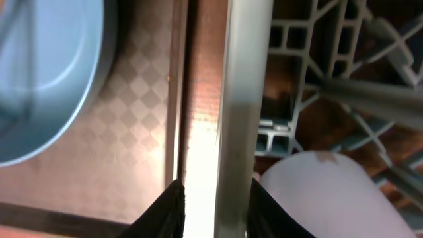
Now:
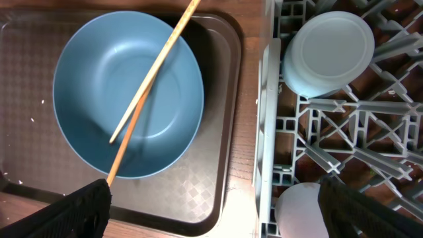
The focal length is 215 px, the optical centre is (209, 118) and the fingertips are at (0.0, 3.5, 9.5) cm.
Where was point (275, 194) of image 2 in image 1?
[257, 167]
